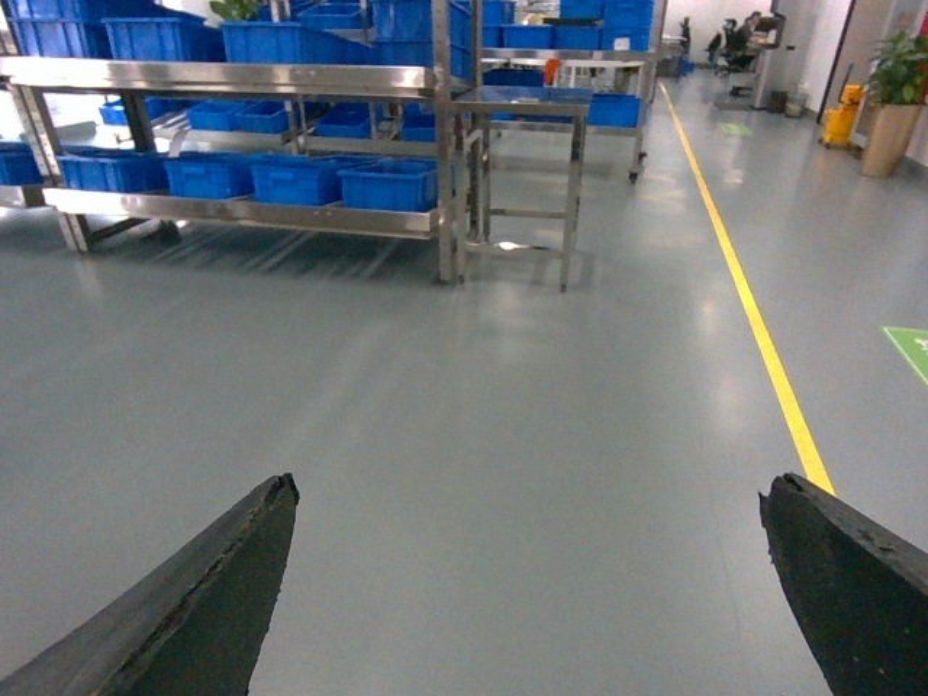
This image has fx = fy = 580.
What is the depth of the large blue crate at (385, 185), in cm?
241.8
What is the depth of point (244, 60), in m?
2.248
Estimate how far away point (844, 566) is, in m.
0.080
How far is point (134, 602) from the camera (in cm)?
7.0
